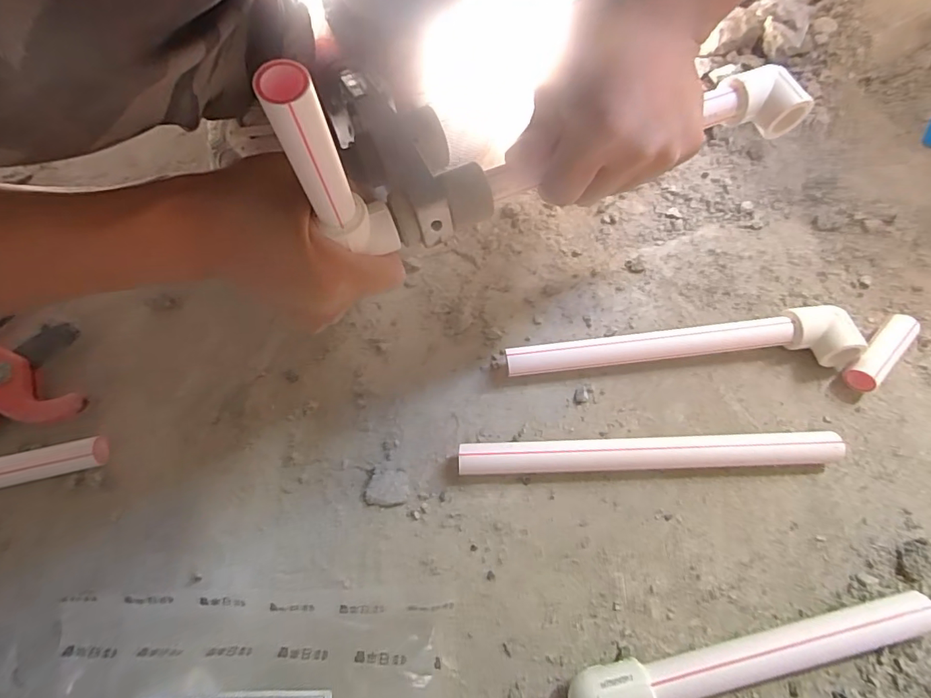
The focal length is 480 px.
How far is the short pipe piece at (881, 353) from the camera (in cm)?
34.4
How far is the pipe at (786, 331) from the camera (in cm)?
34.8
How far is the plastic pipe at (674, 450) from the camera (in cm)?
32.2
